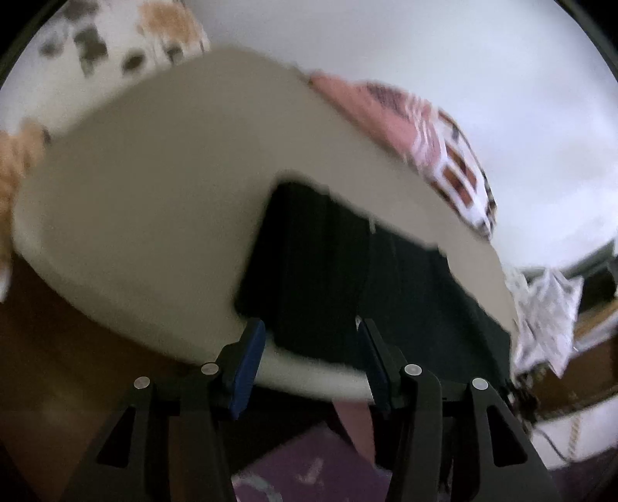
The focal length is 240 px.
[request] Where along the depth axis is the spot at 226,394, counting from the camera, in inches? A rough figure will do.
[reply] Somewhere near 3 in.
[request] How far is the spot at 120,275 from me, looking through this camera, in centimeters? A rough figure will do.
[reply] Maybe 14 cm.
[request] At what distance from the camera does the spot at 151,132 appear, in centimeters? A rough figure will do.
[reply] Maybe 20 cm.
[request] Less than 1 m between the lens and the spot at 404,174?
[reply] Yes
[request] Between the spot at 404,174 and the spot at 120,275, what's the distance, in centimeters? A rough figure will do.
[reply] approx 53 cm
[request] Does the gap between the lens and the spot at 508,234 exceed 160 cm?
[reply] No
